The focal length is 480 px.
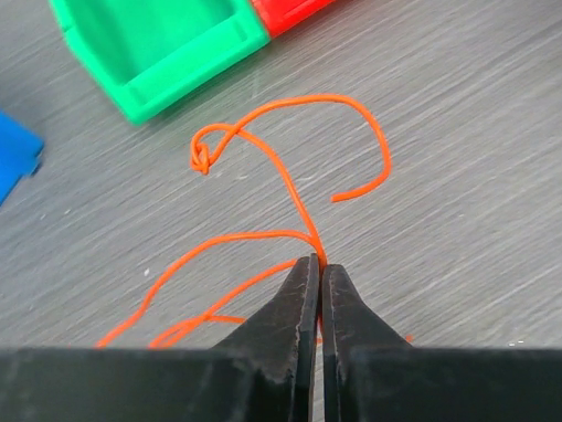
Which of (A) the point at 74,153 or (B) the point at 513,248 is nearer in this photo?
(B) the point at 513,248

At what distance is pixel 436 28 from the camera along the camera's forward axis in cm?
35.4

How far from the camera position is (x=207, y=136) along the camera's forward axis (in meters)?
0.378

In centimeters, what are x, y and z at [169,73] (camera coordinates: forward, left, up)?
(35.6, 7.9, 9.9)

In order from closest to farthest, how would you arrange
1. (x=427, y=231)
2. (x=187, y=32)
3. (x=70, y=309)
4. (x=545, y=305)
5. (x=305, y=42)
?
(x=545, y=305) < (x=427, y=231) < (x=70, y=309) < (x=305, y=42) < (x=187, y=32)

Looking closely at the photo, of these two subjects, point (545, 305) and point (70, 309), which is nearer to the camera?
point (545, 305)

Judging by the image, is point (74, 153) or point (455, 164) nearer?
point (455, 164)

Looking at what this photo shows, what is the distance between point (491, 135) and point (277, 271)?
17.3 cm

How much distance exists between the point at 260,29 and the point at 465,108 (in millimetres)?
158

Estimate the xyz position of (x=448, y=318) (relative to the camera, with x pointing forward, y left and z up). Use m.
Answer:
(0.282, -0.103, -0.066)

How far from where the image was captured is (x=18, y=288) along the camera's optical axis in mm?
377

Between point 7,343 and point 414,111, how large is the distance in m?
0.338

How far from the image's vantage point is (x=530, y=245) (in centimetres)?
28.2

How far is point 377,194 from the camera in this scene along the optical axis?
32.2cm

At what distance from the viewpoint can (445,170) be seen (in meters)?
0.314

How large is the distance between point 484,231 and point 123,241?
25.6 centimetres

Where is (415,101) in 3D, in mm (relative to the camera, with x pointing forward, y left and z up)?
(338, -98, 79)

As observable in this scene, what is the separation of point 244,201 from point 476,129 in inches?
6.71

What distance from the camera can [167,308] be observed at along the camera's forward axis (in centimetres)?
33.7

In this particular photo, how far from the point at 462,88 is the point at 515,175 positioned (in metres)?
0.075

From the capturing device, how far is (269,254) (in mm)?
329

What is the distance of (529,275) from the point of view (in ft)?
0.908

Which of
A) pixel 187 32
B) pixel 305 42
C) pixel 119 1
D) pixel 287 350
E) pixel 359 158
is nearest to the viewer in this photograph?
pixel 287 350
